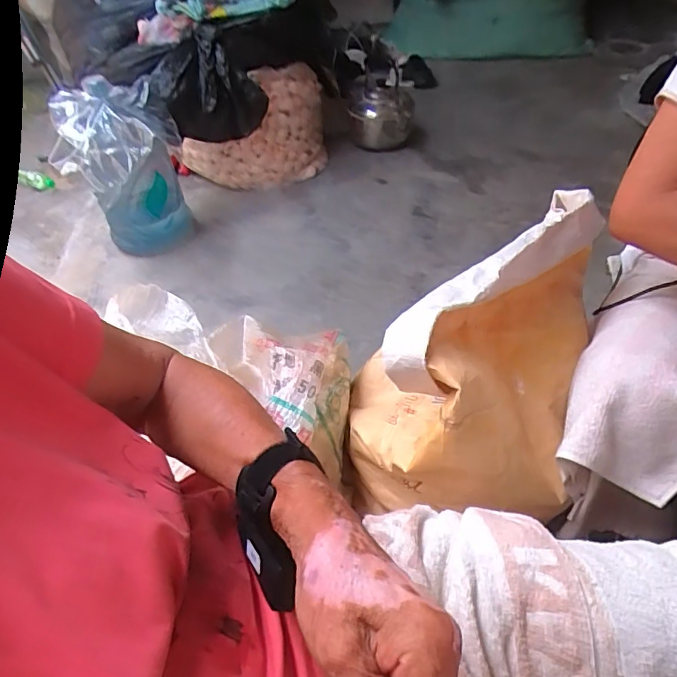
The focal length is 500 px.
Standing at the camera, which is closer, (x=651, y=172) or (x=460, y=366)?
(x=460, y=366)

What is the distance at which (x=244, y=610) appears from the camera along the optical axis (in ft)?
1.080

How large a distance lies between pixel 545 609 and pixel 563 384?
0.357 metres

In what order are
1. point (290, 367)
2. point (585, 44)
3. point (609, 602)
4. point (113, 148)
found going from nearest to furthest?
1. point (609, 602)
2. point (290, 367)
3. point (113, 148)
4. point (585, 44)

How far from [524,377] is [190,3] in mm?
1427

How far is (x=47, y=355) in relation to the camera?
0.280m

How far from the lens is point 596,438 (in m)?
0.534

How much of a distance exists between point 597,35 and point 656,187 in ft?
7.151

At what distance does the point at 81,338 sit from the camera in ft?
0.988

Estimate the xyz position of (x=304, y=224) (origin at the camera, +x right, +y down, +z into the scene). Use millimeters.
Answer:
(-110, -363, 1604)

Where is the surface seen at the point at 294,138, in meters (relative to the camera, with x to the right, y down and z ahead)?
(-0.149, -0.680, 1.712)

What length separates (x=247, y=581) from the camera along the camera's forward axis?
1.152 feet

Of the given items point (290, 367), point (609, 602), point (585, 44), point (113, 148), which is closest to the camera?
point (609, 602)

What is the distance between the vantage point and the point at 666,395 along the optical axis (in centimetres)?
53.0

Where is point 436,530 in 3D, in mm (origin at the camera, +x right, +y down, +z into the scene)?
(79, 156, 409)

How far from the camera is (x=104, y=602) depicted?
0.803 ft

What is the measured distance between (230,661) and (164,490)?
0.351 feet

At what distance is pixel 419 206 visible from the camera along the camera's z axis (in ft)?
5.243

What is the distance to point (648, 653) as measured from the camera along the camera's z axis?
360 millimetres

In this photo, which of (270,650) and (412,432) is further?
(412,432)

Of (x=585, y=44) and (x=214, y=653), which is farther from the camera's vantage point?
(x=585, y=44)

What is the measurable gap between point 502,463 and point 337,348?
330 mm

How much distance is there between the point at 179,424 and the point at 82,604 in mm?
145
